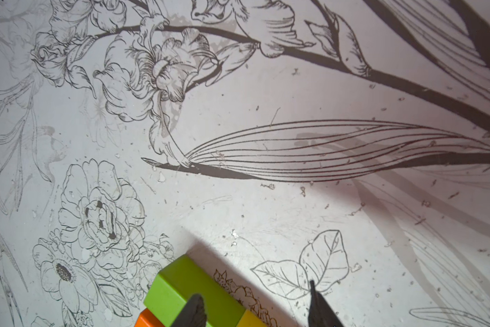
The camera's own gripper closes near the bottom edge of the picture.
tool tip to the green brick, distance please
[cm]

That's about 8.6 centimetres.

